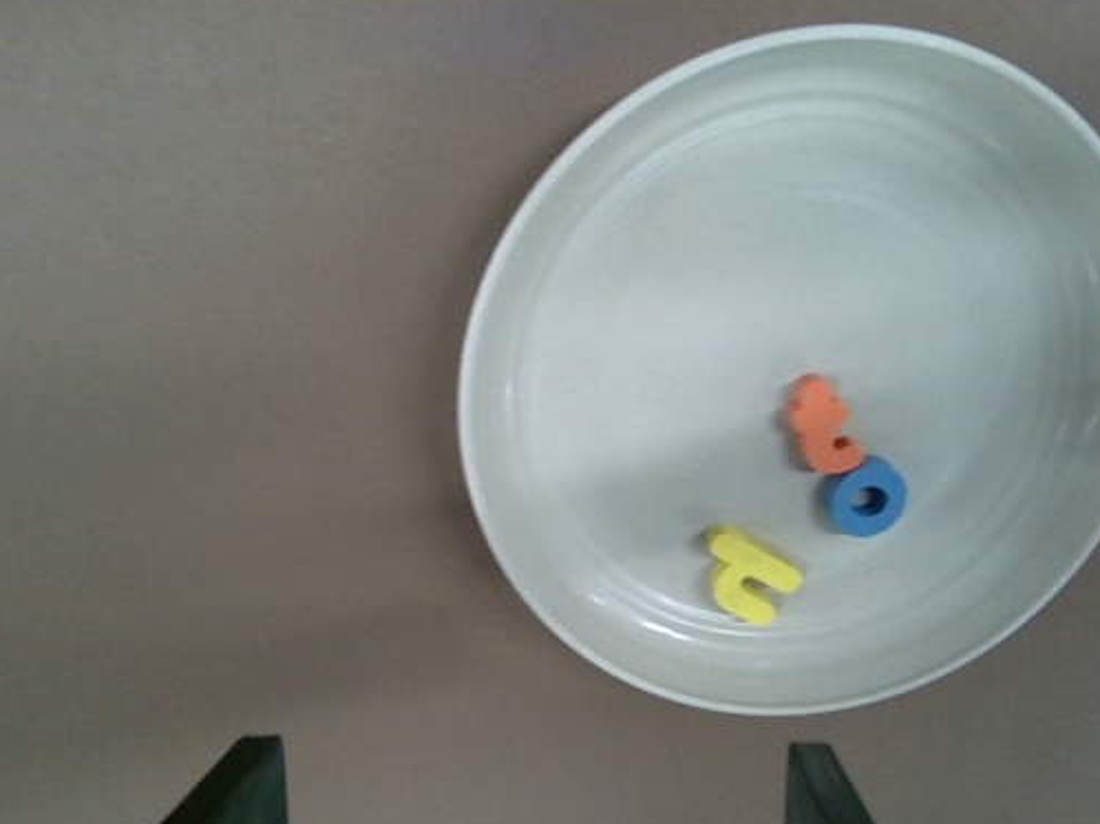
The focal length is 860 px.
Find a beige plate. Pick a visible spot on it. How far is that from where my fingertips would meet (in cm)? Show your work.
Where the fingertips would meet: pixel (543, 761), depth ≈ 16.4 cm
Beige plate: pixel (661, 314), depth ≈ 24.6 cm
Ahead = object depth − fingertip depth = 24.6 − 16.4 = 8.2 cm
Right of the fingertips ≈ 2.8 cm
Down from the fingertips ≈ -9.8 cm
Straight-line distance = √(ahead² + right² + down²) = √(8.2² + 2.8² + (-9.8)²) = 13.1 cm
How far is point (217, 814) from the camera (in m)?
0.123
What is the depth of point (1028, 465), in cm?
26.4
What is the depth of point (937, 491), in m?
0.271
